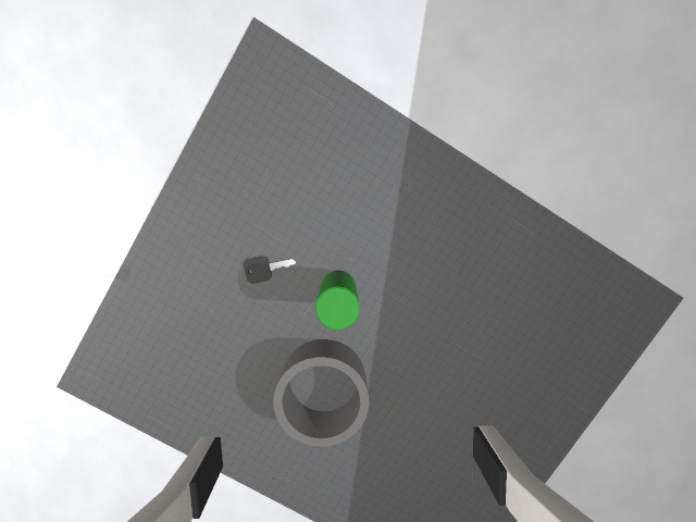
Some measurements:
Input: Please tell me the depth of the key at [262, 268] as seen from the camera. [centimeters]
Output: 36.7
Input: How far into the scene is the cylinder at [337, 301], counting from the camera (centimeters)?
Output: 29.0
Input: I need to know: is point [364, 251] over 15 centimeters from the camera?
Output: yes
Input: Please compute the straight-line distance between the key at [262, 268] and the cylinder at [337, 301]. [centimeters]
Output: 11.5
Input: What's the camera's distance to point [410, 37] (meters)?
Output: 0.343
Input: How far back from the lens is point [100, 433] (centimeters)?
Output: 39.5
